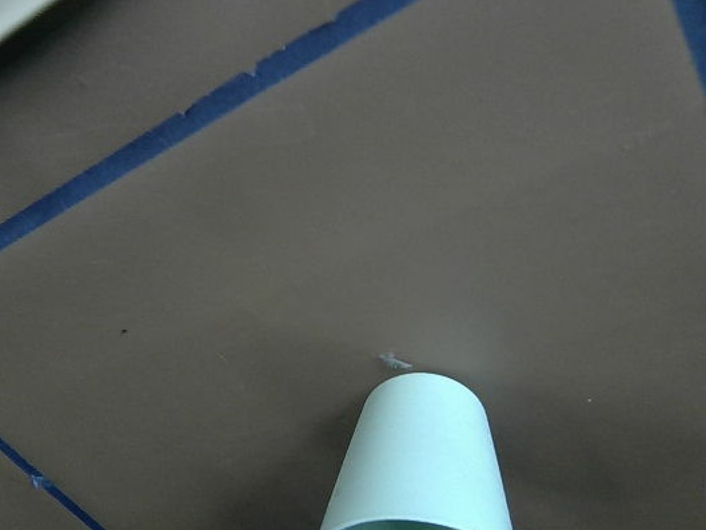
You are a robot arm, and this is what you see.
Pixel <567, 363> further away than pixel <695, 56>?
Yep
Is pixel <291, 179> at less than 40 centimeters from the camera?
Yep
Along the viewing direction, how far away is pixel <314, 338>?
About 28.3 centimeters
Pixel <557, 510> vs pixel <666, 34>, which is nearer the lens?
Pixel <666, 34>
